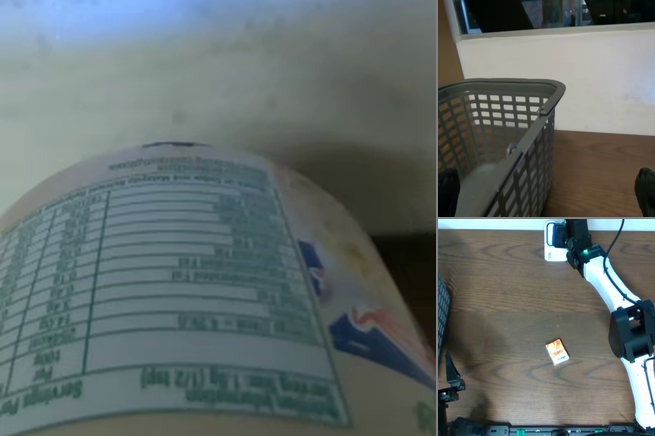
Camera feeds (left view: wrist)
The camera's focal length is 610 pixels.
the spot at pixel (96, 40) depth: 15.3 cm
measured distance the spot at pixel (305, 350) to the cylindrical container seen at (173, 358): 1.4 cm
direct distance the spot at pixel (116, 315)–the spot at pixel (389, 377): 2.9 cm
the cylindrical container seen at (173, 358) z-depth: 5.8 cm
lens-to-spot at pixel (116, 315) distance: 6.3 cm
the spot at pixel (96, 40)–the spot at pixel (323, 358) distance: 11.7 cm
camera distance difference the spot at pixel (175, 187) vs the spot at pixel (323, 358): 2.1 cm
